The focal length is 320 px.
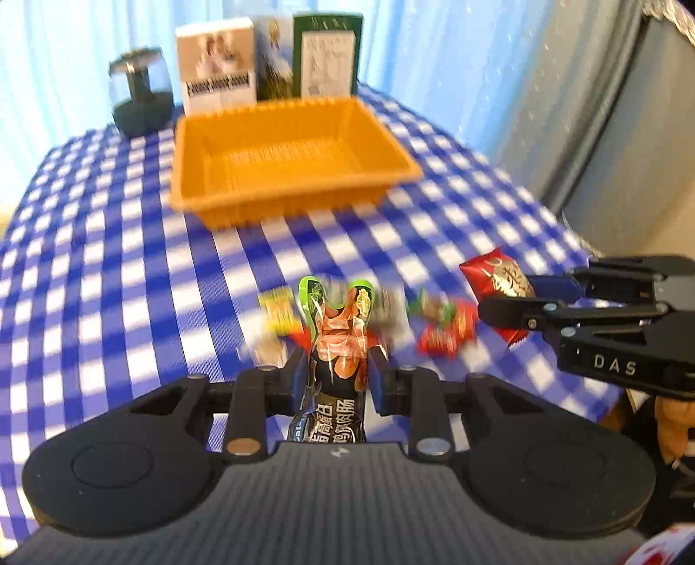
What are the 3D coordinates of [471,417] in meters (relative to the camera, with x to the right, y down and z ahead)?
(0.038, 0.040, 0.080)

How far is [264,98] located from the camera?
1.866 feet

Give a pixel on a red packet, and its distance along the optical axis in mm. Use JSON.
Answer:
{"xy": [488, 273], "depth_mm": 181}

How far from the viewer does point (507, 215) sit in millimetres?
420

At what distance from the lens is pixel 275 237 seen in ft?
1.148

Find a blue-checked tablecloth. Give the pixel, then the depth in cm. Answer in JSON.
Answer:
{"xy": [108, 270], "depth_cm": 29.9}

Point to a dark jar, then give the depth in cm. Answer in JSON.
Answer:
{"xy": [139, 100], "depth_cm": 45.9}

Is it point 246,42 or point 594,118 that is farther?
point 594,118

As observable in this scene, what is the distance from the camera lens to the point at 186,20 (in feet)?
1.893

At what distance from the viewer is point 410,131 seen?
539mm

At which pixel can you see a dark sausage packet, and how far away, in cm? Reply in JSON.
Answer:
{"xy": [334, 383], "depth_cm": 14.0}

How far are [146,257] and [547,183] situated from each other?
1407mm

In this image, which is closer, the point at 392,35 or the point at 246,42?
the point at 246,42

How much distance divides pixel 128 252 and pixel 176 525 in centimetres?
36.0

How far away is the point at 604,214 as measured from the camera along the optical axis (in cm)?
95.5

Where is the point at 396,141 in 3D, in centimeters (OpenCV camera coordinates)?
(7.4, -17.0, 38.6)

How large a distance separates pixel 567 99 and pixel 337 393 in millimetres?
1304

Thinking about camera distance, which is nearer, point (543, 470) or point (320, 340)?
point (543, 470)

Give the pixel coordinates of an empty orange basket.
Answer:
[208,191]

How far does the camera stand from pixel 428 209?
0.407m

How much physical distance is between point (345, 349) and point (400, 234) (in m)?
0.248

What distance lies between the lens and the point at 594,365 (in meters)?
0.097
